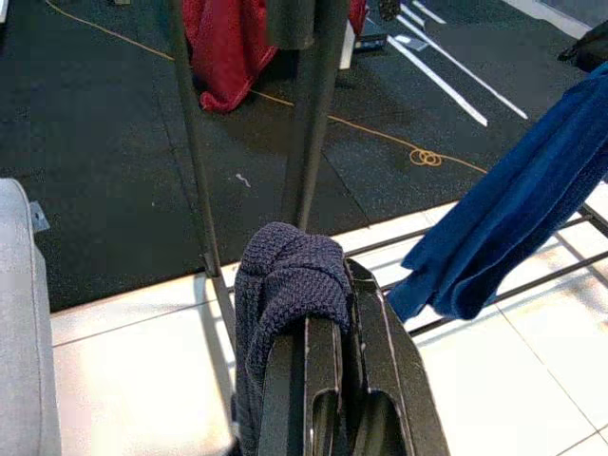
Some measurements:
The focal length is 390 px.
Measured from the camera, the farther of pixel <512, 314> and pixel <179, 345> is pixel <512, 314>.
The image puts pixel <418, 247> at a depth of 0.605 metres.
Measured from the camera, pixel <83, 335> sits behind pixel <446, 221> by 0.232 metres.
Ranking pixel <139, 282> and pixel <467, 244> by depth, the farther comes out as pixel <139, 282>.
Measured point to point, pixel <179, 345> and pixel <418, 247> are 0.529 metres apart.
